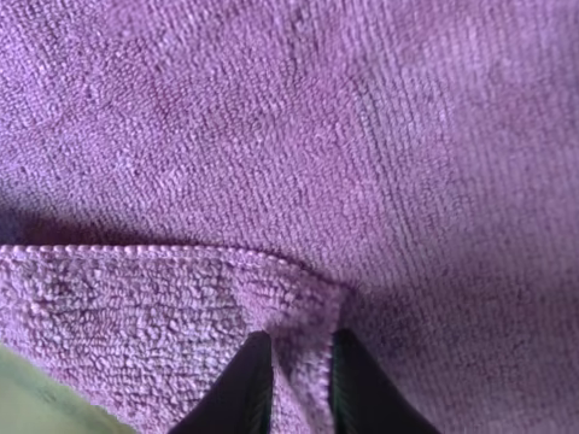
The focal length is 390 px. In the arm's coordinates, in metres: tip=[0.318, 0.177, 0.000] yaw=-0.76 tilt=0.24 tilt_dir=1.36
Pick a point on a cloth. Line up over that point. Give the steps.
Cloth: at (427, 146)
Going straight down, the gripper lands at: (297, 350)
Gap right in the picture ≈ 0.029 m
Gap up in the picture ≈ 0.051 m
Picture right, in the arm's axes = (cos(yaw), sin(yaw)) = (cos(-0.76), sin(-0.76)) = (0.725, -0.689)
Picture up, in the arm's axes = (-sin(yaw), cos(yaw)) = (0.689, 0.725)
Move = gap right × picture right + gap up × picture up = 0.029 × (0.725, -0.689) + 0.051 × (0.689, 0.725) = (0.056, 0.017) m
Target = tip + move = (0.318, 0.177) + (0.056, 0.017) = (0.374, 0.194) m
Distance to move = √(0.056² + 0.017²) = 0.059 m
Lined up already (within 0.02 m)? 0.059 ≥ 0.02, so no
